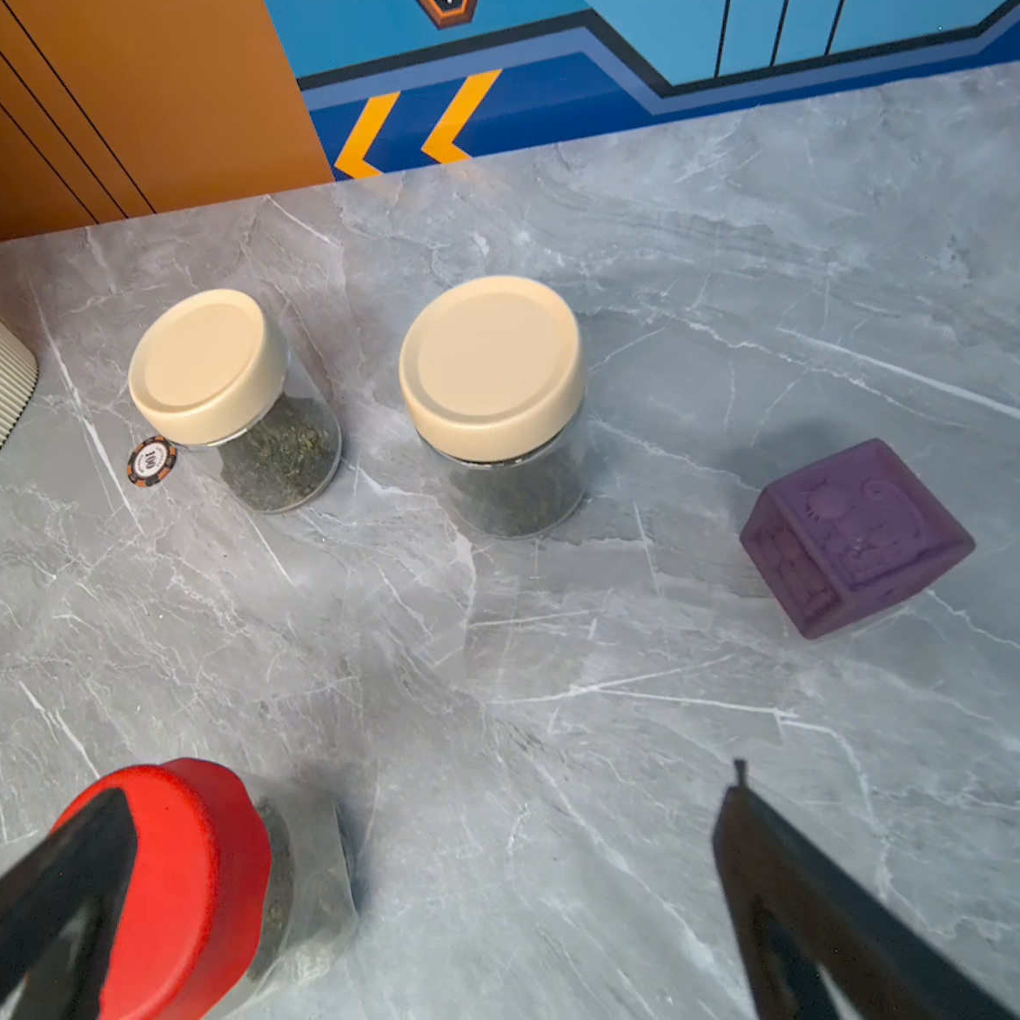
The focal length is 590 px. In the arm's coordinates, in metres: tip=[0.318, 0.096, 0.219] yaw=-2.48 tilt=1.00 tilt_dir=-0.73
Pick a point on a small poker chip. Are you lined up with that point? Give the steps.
Small poker chip: pixel (142, 466)
Spot straight below the gripper: (545, 831)
Error right in the image ≈ -0.275 m
Error up in the image ≈ 0.221 m
Image right, in the arm's axes = (cos(yaw), sin(yaw)) = (cos(-2.48), sin(-2.48)) = (-0.789, -0.614)
Image up, in the arm's axes = (-sin(yaw), cos(yaw)) = (0.614, -0.789)
Move = error right · image right + error up · image up = -0.275 · (-0.789, -0.614) + 0.221 · (0.614, -0.789) = (0.353, -0.006) m
Target = tip + move = (0.318, 0.096) + (0.353, -0.006) = (0.671, 0.090) m
Length of the move = √(0.353² + (-0.006)²) = 0.353 m
Lined up (within 0.02 m)? 0.353 ≥ 0.02, so no
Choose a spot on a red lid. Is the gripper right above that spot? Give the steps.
Red lid: pixel (189, 935)
Spot straight below the gripper: (545, 831)
Error right in the image ≈ -0.089 m
Error up in the image ≈ -0.025 m
Image right, in the arm's axes = (cos(yaw), sin(yaw)) = (cos(-2.48), sin(-2.48)) = (-0.789, -0.614)
Image up, in the arm's axes = (-sin(yaw), cos(yaw)) = (0.614, -0.789)
Move = error right · image right + error up · image up = -0.089 · (-0.789, -0.614) + (-0.025) · (0.614, -0.789) = (0.055, 0.074) m
Target = tip + move = (0.318, 0.096) + (0.055, 0.074) = (0.373, 0.170) m
Length of the move = √(0.055² + 0.074²) = 0.092 m
Lined up (within 0.02 m)? 0.092 ≥ 0.02, so no
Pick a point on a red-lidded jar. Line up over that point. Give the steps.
Red-lidded jar: pixel (241, 916)
Spot straight below the gripper: (545, 831)
Error right in the image ≈ -0.082 m
Error up in the image ≈ -0.022 m
Image right, in the arm's axes = (cos(yaw), sin(yaw)) = (cos(-2.48), sin(-2.48)) = (-0.789, -0.614)
Image up, in the arm's axes = (-sin(yaw), cos(yaw)) = (0.614, -0.789)
Move = error right · image right + error up · image up = -0.082 · (-0.789, -0.614) + (-0.022) · (0.614, -0.789) = (0.051, 0.068) m
Target = tip + move = (0.318, 0.096) + (0.051, 0.068) = (0.369, 0.164) m
Length of the move = √(0.051² + 0.068²) = 0.085 m
Lined up already (within 0.02 m)? 0.085 ≥ 0.02, so no
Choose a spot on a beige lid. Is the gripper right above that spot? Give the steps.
Beige lid: pixel (490, 351)
Spot straight below the gripper: (545, 831)
Error right in the image ≈ 0.003 m
Error up in the image ≈ 0.173 m
Image right, in the arm's axes = (cos(yaw), sin(yaw)) = (cos(-2.48), sin(-2.48)) = (-0.789, -0.614)
Image up, in the arm's axes = (-sin(yaw), cos(yaw)) = (0.614, -0.789)
Move = error right · image right + error up · image up = 0.003 · (-0.789, -0.614) + 0.173 · (0.614, -0.789) = (0.104, -0.138) m
Target = tip + move = (0.318, 0.096) + (0.104, -0.138) = (0.422, -0.042) m
Length of the move = √(0.104² + (-0.138)²) = 0.173 m
Lined up (within 0.02 m)? 0.173 ≥ 0.02, so no
